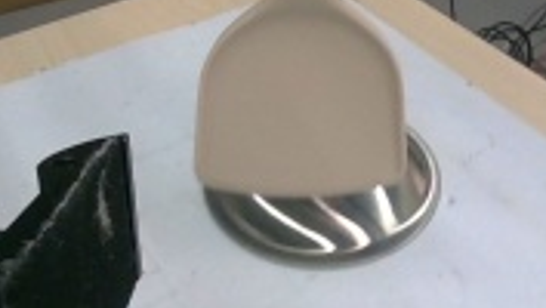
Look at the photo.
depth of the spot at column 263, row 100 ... 0.297 meters
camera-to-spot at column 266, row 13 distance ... 0.278 meters
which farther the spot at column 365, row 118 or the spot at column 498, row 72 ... the spot at column 498, row 72
